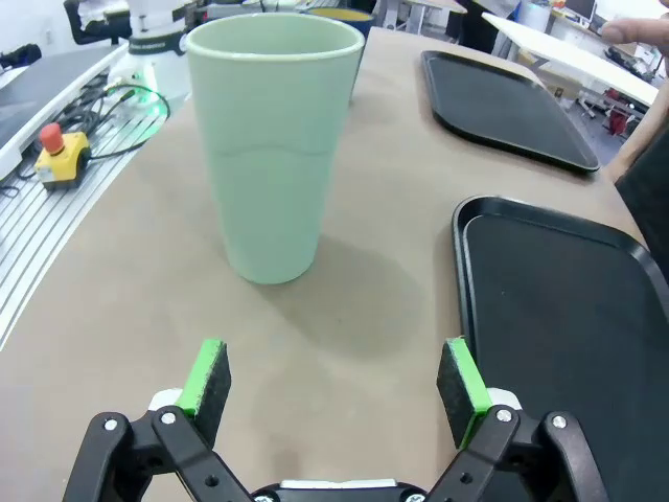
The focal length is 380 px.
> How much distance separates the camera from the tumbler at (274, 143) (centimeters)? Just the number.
16.8
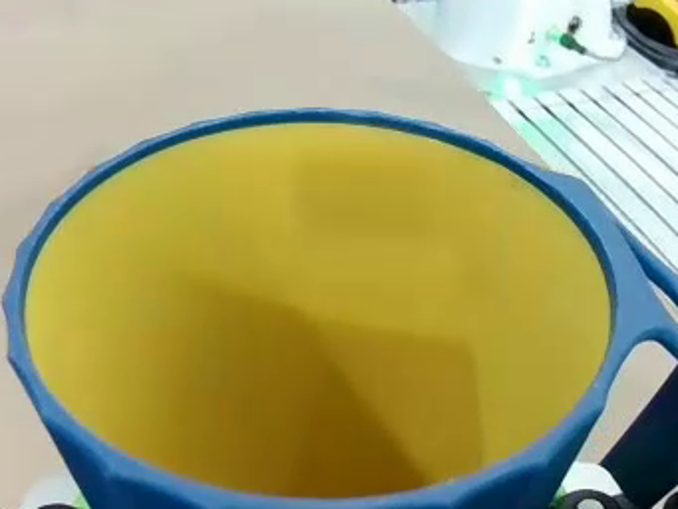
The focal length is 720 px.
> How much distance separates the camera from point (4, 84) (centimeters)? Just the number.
41.1
